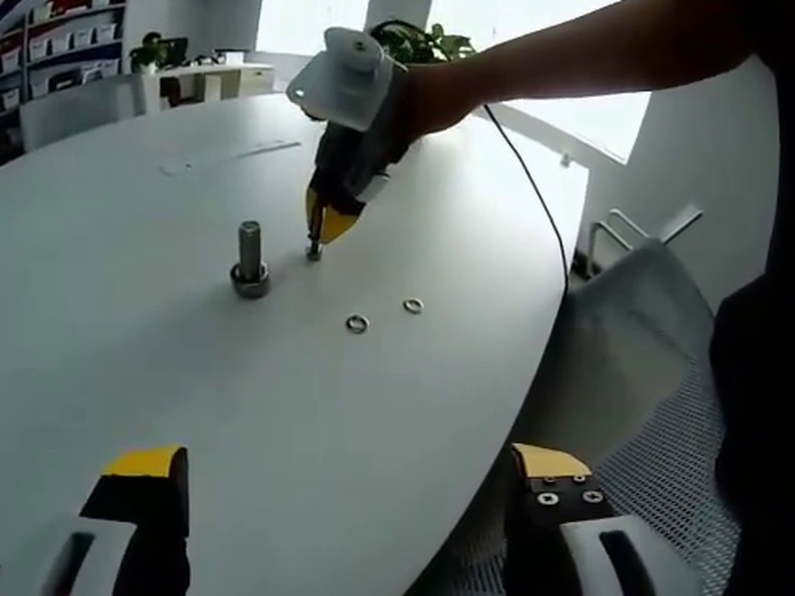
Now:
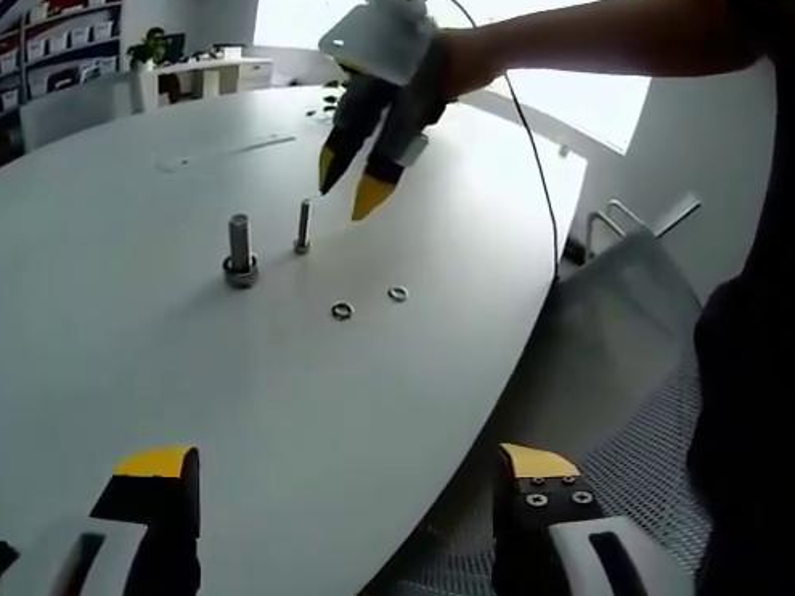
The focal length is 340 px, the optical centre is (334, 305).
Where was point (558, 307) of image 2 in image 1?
[568, 321]
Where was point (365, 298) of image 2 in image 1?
[380, 309]
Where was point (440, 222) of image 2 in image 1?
[451, 232]
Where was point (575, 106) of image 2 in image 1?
[577, 116]
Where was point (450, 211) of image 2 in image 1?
[460, 220]
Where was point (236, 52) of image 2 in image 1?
[238, 57]
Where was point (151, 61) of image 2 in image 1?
[154, 65]
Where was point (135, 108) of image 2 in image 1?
[137, 110]
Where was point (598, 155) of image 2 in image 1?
[600, 164]
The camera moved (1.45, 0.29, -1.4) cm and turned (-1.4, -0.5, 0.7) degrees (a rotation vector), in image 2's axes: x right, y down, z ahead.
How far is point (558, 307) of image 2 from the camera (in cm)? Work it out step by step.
Same point in image 1: (568, 321)
Lens distortion: too large to triangulate
Depth ≈ 35.8 cm
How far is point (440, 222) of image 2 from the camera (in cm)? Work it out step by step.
Same point in image 1: (451, 232)
Lens distortion: small
Without the rotation = (451, 232) rotated by (1.4, 0.5, -0.7) degrees = (454, 222)
Parallax in x = 454 − 440 = 14 px
Pixels from centre = 454 − 334 = 120 px
Depth = (focal length × move right − pixels from centre × move ahead) ÷ parallax = (340 × 1.45 − 120 × (-1.4)) ÷ 14 = (493 − (-168)) ÷ 14 = 661 ÷ 14 = 47.2 cm
